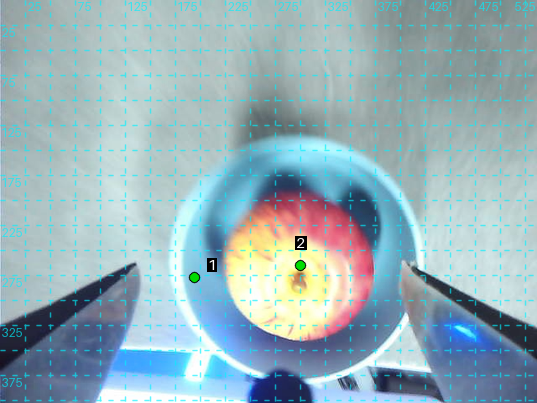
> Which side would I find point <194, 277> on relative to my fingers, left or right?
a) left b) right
a
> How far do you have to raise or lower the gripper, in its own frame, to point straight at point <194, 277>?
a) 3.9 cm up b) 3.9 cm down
b
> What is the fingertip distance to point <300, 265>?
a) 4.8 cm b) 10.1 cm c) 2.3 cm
a
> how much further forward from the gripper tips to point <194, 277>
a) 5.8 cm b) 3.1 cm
a
